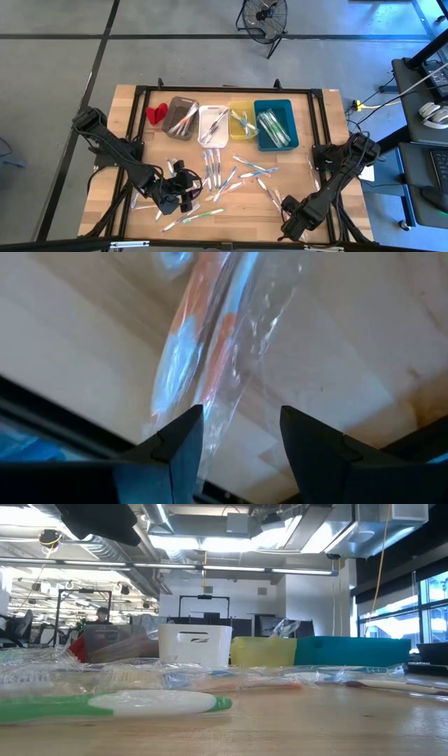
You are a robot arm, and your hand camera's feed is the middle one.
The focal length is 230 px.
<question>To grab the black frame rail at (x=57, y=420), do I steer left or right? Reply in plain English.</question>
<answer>Relative to my fingers, the black frame rail at (x=57, y=420) is on my left.</answer>
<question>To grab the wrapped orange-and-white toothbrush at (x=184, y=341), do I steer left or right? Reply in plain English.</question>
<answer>Relative to my fingers, the wrapped orange-and-white toothbrush at (x=184, y=341) is on my left.</answer>
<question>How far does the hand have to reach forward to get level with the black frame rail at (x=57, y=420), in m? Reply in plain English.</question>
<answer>Looking down the gripper's axis, the fingertips are behind the black frame rail at (x=57, y=420) by 0.021 metres.</answer>
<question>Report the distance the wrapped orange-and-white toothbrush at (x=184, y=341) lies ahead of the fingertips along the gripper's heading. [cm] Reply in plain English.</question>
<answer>The wrapped orange-and-white toothbrush at (x=184, y=341) lies ahead of the gripper tips, along the gripper axis, by 0.8 centimetres.</answer>
